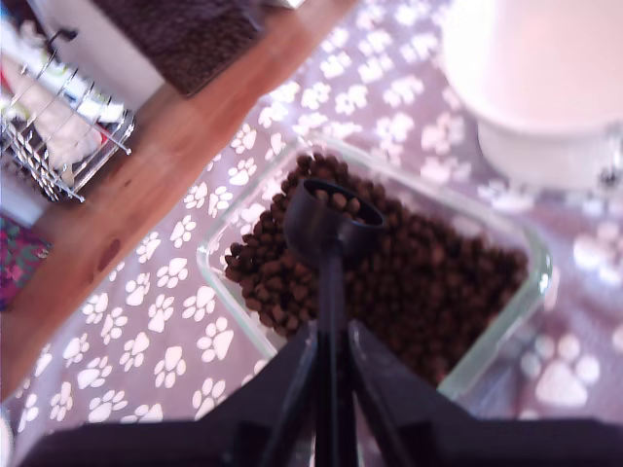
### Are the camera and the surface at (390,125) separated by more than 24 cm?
yes

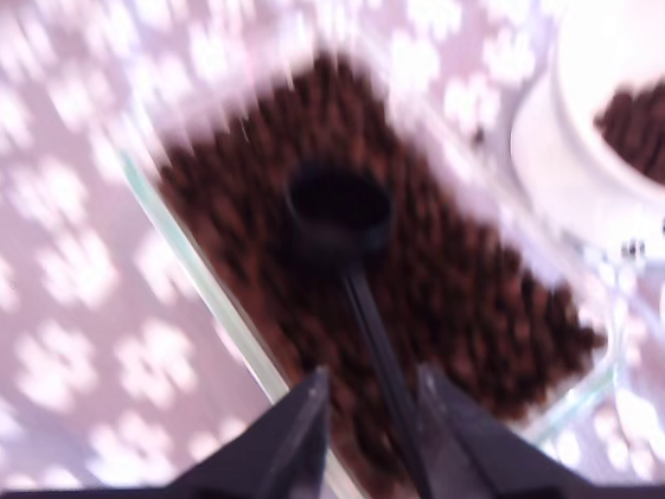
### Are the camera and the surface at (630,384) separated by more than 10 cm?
yes

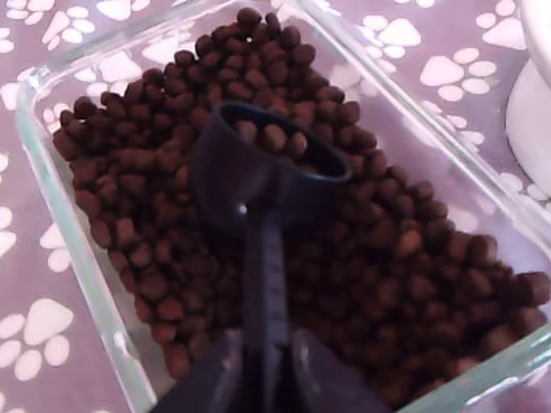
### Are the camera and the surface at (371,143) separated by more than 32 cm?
no

